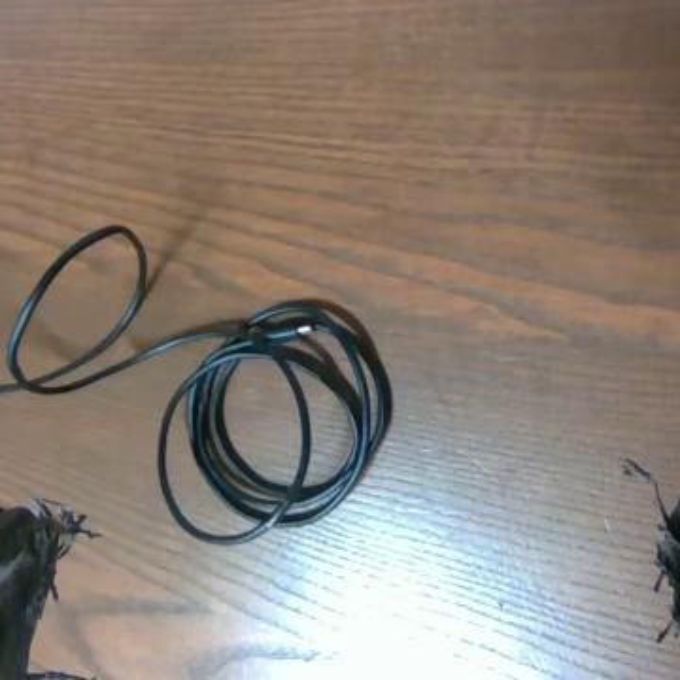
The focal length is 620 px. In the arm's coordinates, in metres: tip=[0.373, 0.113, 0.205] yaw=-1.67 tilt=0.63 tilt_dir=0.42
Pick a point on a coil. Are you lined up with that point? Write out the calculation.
Coil: pixel (272, 425)
Where the gripper would land if lowered straight down: (498, 457)
Offset right in the image ≈ -0.120 m
Offset up in the image ≈ 0.013 m
Image right, in the arm's axes = (cos(yaw), sin(yaw)) = (cos(-1.67), sin(-1.67)) = (-0.099, -0.995)
Image up, in the arm's axes = (-sin(yaw), cos(yaw)) = (0.995, -0.099)
Move = offset right × image right + offset up × image up = -0.120 × (-0.099, -0.995) + 0.013 × (0.995, -0.099) = (0.025, 0.118) m
Target = tip + move = (0.373, 0.113) + (0.025, 0.118) = (0.398, 0.231) m
Length of the move = √(0.025² + 0.118²) = 0.121 m
Lined up (within 0.02 m)? 0.121 ≥ 0.02, so no
